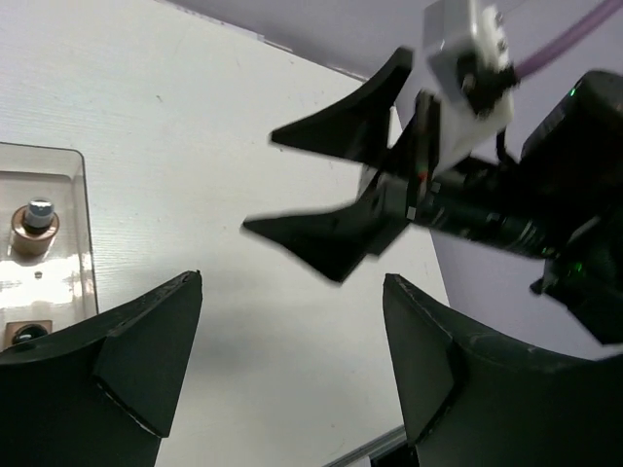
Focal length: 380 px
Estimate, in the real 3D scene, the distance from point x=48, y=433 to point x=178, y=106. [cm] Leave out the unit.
54
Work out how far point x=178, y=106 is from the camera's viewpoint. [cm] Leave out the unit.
54
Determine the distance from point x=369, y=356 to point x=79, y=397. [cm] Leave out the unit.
61
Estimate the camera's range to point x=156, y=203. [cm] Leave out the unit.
48
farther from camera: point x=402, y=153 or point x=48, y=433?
point x=402, y=153
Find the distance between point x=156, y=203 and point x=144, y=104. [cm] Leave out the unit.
14
